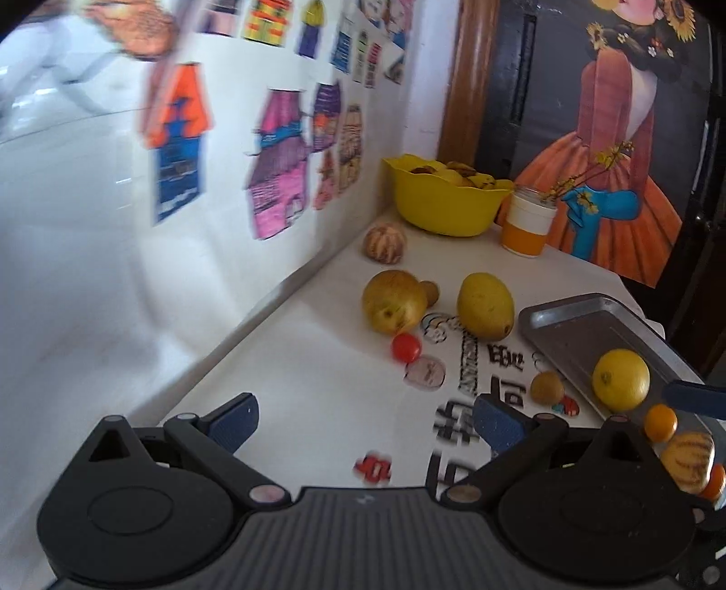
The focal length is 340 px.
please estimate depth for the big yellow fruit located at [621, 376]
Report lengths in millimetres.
209 millimetres
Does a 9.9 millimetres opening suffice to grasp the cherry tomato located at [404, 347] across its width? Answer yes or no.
no
